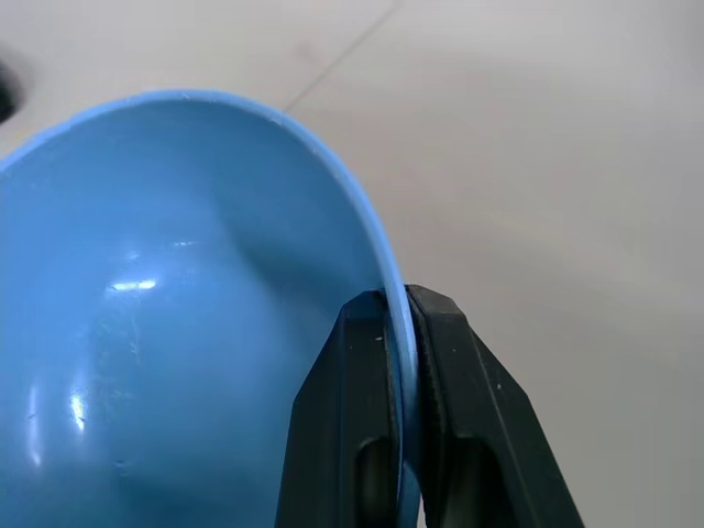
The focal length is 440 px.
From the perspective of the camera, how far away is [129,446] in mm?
124

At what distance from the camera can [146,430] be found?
124 millimetres

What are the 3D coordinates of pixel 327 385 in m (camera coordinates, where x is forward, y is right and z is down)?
(0.065, -0.004, 0.018)

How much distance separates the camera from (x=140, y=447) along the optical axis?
0.124 metres

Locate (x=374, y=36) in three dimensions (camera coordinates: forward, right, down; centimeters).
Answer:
(22.4, 1.1, -12.0)

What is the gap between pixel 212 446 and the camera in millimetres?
119

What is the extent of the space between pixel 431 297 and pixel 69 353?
0.381 feet

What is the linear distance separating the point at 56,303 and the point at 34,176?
41 millimetres

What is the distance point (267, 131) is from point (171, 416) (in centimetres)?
8.5

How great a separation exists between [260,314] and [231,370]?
0.69 inches

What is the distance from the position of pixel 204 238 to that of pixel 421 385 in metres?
0.088

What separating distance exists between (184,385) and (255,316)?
0.095 feet

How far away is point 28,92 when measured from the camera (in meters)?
0.272

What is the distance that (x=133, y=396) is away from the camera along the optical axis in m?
0.127

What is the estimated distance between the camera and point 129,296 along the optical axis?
0.134 m

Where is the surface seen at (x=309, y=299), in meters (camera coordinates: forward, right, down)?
(0.119, -0.012, 0.009)

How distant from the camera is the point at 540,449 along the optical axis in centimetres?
5.9

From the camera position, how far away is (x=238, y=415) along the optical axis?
0.391 ft
